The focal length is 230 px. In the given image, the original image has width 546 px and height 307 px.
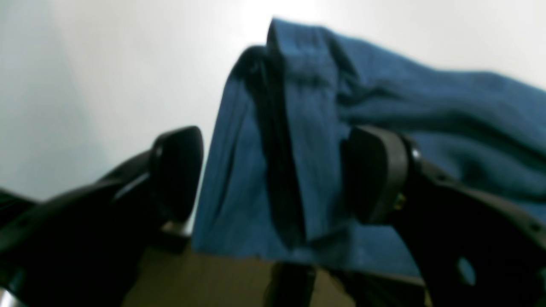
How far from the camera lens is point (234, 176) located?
0.101m

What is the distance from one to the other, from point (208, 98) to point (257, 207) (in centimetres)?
5.9

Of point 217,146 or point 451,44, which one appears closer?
point 217,146

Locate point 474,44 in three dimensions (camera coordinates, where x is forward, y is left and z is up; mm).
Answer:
(158, -137, 78)

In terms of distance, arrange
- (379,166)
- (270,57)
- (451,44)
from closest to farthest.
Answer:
(379,166) → (270,57) → (451,44)

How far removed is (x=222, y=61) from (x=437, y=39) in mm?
140

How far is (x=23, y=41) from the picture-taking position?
0.332 feet

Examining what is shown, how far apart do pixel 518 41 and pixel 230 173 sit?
23.0 centimetres

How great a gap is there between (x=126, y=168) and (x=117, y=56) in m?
0.073

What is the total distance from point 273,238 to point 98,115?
10.0 cm

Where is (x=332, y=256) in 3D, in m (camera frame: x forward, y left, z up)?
(0.107, -0.025, -0.047)

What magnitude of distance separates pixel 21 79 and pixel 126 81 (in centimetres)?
4.2

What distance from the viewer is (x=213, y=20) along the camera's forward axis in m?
0.120

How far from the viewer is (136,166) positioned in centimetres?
7.0

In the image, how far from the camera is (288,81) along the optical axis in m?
0.101

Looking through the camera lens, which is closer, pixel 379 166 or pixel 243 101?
pixel 379 166

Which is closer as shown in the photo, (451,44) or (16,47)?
(16,47)

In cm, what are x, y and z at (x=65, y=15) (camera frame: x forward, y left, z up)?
(10.5, 9.9, 6.5)

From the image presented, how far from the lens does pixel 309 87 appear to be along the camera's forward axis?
0.103 m

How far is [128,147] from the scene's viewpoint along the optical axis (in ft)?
0.363

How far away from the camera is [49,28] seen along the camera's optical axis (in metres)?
0.104

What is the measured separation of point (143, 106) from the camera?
0.369 ft

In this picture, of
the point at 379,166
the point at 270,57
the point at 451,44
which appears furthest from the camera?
the point at 451,44
